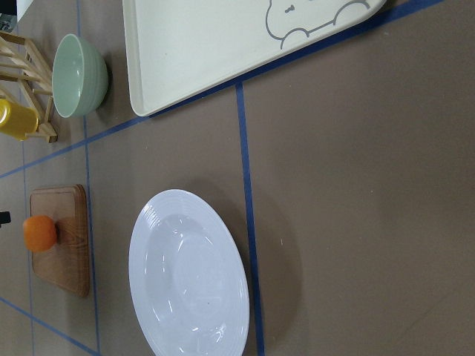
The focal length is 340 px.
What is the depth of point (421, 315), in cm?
25.3
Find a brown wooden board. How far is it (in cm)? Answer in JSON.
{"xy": [63, 265], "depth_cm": 70.2}
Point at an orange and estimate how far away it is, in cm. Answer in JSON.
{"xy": [40, 236], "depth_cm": 69.3}
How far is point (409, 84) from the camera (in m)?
0.255
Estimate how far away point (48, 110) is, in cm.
76.1
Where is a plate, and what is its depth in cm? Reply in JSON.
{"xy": [187, 277], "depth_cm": 42.8}
